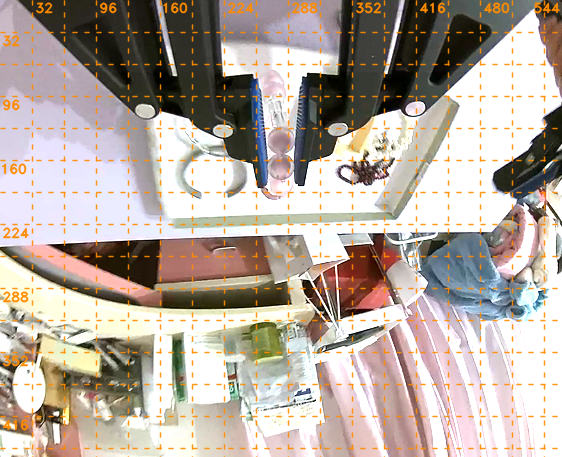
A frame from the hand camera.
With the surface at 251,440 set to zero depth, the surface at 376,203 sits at -26.2cm.
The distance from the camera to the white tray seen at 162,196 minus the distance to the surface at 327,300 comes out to -36.3cm.
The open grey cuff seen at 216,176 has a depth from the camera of 25.0cm.
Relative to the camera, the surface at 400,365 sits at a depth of 80.9cm.
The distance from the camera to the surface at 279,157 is 11.7cm.
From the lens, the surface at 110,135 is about 18.6cm away.
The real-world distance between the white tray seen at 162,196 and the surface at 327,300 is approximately 48.0cm.
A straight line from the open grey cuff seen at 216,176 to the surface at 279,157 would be 15.0cm long.
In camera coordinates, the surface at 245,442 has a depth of 58.6cm.
